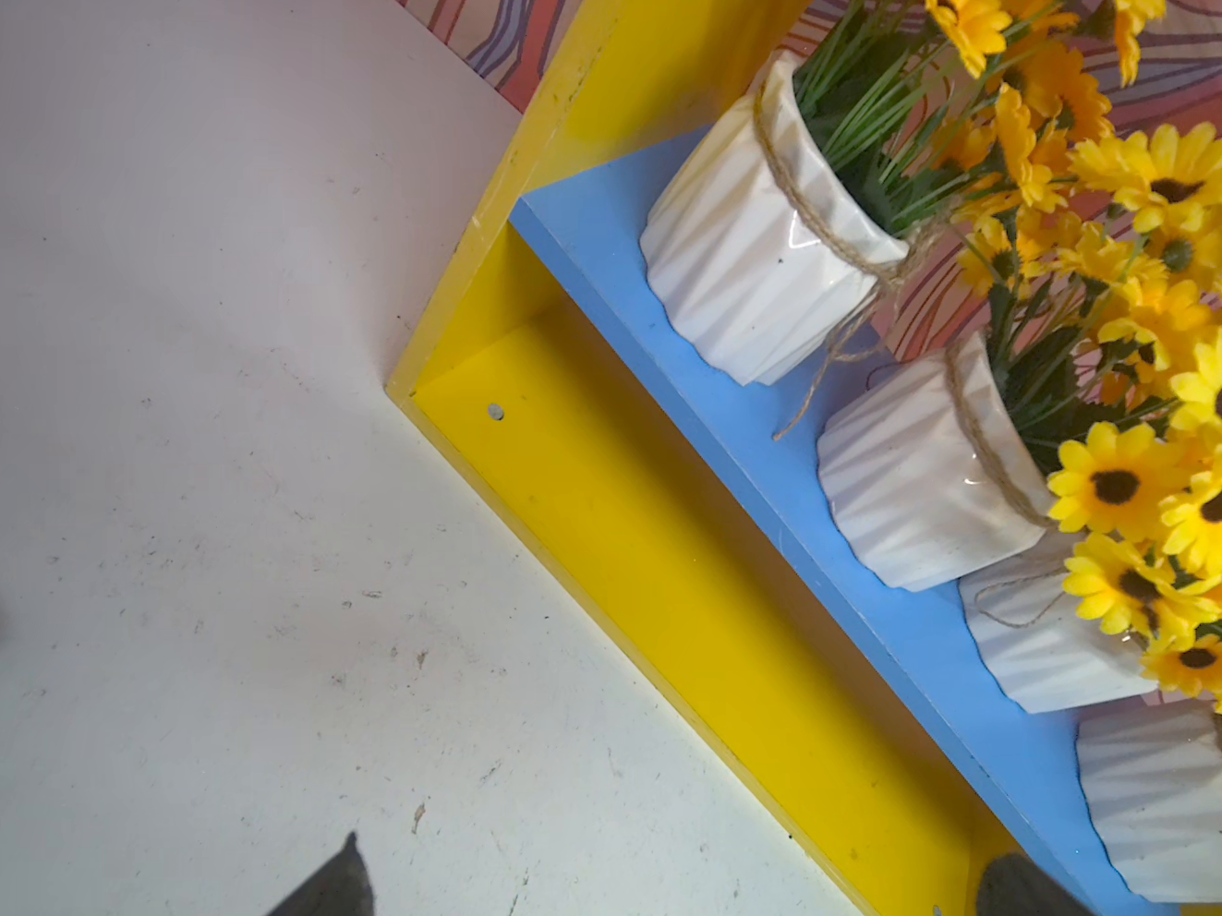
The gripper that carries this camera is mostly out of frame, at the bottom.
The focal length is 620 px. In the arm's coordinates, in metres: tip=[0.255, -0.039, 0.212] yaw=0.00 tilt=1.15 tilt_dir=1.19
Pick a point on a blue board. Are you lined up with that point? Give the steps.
Blue board: at (577, 219)
Where the gripper would land if it went straight down: (324, 914)
Gap right in the image ≈ -0.001 m
Gap up in the image ≈ 0.217 m
Image right, in the arm's axes = (cos(yaw), sin(yaw)) = (cos(0.00), sin(0.00)) = (1.000, 0.000)
Image up, in the arm's axes = (-sin(yaw), cos(yaw)) = (0.000, 1.000)
Move = gap right * image right + gap up * image up = -0.001 * (1.000, 0.000) + 0.217 * (0.000, 1.000) = (-0.001, 0.217) m
New position = tip + move = (0.255, -0.039) + (-0.001, 0.217) = (0.254, 0.178) m
Distance to move = sqrt((-0.001)^2 + 0.217^2) = 0.217 m
Lined up (within 0.02 m)? 0.217 >= 0.02, so no
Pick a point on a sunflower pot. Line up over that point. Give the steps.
Sunflower pot: at (750, 281)
Where the gripper would land if it went straight down: (324, 914)
Gap right in the image ≈ 0.047 m
Gap up in the image ≈ 0.179 m
Image right, in the arm's axes = (cos(yaw), sin(yaw)) = (cos(0.00), sin(0.00)) = (1.000, 0.000)
Image up, in the arm's axes = (-sin(yaw), cos(yaw)) = (0.000, 1.000)
Move = gap right * image right + gap up * image up = 0.047 * (1.000, 0.000) + 0.179 * (0.000, 1.000) = (0.047, 0.179) m
New position = tip + move = (0.255, -0.039) + (0.047, 0.179) = (0.302, 0.140) m
Distance to move = sqrt(0.047^2 + 0.179^2) = 0.185 m
Lined up before the move (within 0.02 m)? 0.185 >= 0.02, so no
